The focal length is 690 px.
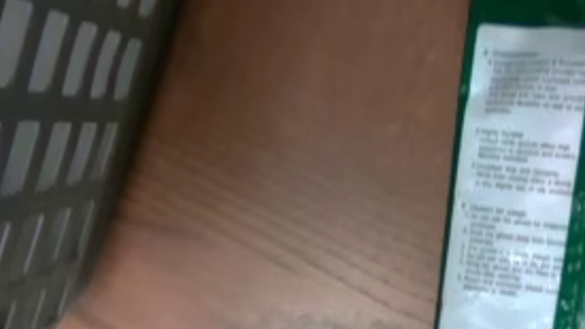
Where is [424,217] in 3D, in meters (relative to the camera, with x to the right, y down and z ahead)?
(0.062, 0.025, 0.318)

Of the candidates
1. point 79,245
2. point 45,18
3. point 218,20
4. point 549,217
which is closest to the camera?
point 45,18

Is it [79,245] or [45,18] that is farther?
[79,245]

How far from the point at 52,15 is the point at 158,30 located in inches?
3.69

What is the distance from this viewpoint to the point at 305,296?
0.332 metres

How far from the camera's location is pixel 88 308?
0.361m

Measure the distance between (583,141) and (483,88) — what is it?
0.049 m

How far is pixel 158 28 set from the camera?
1.044 ft

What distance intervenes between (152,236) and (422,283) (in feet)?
0.448

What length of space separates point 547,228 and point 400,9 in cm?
11.8

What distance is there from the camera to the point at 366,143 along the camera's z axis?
1.064 feet

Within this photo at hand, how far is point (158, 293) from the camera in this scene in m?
0.351

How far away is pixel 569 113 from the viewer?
28.7 cm

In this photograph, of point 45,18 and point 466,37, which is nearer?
point 45,18

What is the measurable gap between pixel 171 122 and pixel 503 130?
15.9cm

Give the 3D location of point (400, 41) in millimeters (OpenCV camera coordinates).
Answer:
(50, -56, 320)

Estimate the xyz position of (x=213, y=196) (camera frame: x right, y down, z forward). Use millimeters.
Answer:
(-38, 16, 343)

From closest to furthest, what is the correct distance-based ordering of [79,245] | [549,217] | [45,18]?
1. [45,18]
2. [549,217]
3. [79,245]

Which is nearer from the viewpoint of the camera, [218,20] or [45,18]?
[45,18]

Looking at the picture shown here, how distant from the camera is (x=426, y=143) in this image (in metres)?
0.318

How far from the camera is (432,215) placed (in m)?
0.317

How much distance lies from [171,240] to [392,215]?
0.366 ft

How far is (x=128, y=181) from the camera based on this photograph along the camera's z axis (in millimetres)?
354
